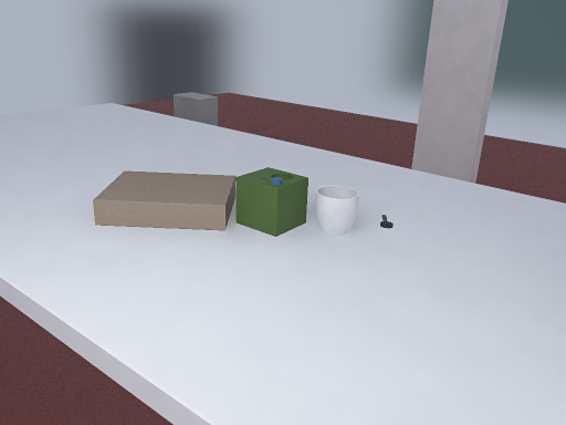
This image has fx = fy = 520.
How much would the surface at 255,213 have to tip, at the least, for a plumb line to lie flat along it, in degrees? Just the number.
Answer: 0
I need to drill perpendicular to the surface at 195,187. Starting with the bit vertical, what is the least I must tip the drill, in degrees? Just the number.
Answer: 0
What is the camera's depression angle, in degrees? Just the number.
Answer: 21
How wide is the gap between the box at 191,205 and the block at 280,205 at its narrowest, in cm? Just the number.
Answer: 1.1
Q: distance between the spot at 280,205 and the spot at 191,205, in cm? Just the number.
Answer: 11.7
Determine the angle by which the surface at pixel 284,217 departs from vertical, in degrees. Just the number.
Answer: 0
